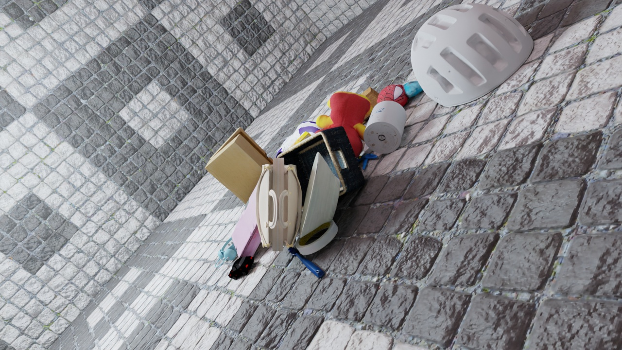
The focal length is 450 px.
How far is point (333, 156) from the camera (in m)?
0.983
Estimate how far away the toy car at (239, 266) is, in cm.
111.5
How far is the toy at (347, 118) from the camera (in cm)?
110.3
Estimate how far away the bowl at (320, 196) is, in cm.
90.4
